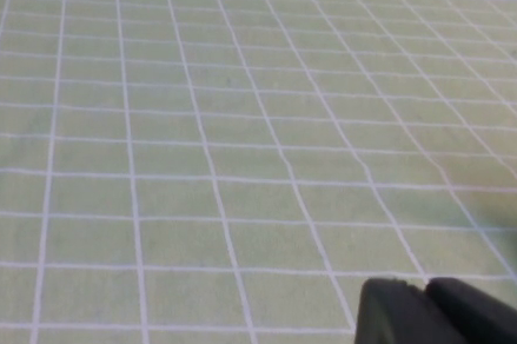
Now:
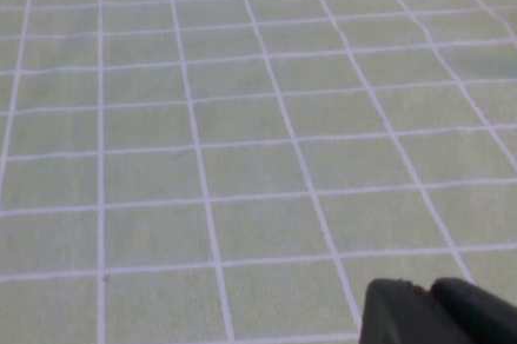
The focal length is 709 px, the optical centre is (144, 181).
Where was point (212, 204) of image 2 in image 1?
[150, 332]
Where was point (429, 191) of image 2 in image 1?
hidden
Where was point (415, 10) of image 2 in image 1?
[357, 147]
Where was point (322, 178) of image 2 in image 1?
[261, 314]
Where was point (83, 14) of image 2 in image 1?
[36, 115]
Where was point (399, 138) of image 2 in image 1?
[337, 278]
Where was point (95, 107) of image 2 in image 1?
[40, 215]
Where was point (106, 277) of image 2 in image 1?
out of view
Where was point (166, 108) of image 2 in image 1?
[112, 223]
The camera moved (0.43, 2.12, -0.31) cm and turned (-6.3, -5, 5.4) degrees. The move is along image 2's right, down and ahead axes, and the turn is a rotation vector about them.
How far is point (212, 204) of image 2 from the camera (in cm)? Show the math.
Same point in image 1: (150, 332)
Lens distortion: small
Without the rotation = (150, 332) rotated by (6.3, 5, -5.4) degrees = (222, 249)
Parallax in y = 249 - 204 = 45 px
Pixels from centre = 249 - 181 = 68 px
Depth = (focal length · move down - pixels from centre · move ahead) / parallax = (709 · 2.12 - 68 · (-0.31)) / 45 = (1503.08 - (-21.08)) / 45 = 1524.16 / 45 = 33.9 cm
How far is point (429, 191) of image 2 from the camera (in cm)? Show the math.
Same point in image 1: hidden, so can't triangulate
Depth ≈ 33.6 cm
